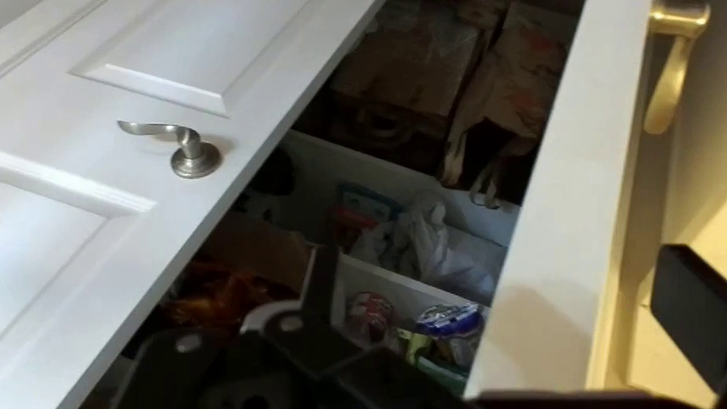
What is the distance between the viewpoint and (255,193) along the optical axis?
1540 mm

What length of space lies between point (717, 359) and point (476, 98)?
3.862ft

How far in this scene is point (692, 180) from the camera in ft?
2.369

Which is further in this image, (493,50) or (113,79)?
(493,50)

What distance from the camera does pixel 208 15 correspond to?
3.480 ft

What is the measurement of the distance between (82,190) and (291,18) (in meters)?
0.485

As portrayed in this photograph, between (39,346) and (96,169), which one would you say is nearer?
(39,346)

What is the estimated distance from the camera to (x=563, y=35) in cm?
144.5

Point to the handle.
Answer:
(673, 49)

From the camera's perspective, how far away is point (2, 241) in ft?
2.362

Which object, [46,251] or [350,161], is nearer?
[46,251]

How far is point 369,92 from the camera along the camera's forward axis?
1457mm

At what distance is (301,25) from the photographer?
104.1 centimetres

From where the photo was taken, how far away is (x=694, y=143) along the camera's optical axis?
78.1 cm

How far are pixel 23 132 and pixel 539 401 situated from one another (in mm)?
923

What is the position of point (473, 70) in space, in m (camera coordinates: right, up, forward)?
(0.289, 0.350, 1.499)

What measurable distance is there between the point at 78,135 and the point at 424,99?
2.719 feet

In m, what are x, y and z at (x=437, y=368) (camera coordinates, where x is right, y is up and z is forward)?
(0.142, -0.313, 1.086)
